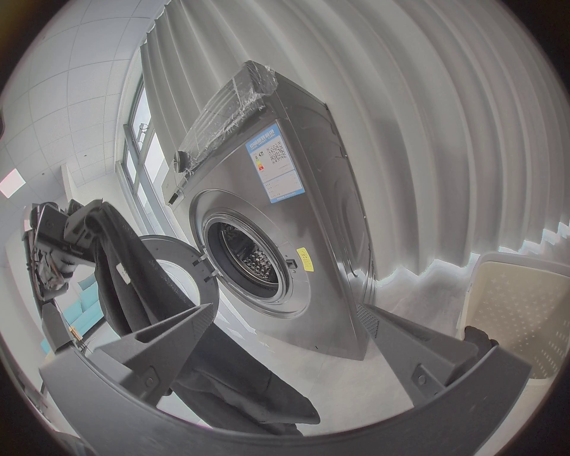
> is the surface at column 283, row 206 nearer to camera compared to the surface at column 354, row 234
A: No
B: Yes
B
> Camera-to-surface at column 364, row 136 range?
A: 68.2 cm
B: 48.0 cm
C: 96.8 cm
B
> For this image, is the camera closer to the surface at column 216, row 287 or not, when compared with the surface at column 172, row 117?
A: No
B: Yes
B
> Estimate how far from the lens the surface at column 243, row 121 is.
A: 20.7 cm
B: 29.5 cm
A
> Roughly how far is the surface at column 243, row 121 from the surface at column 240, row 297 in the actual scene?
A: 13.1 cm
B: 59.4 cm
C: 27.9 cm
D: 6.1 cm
B
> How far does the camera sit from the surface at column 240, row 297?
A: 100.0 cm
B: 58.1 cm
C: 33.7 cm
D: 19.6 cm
B
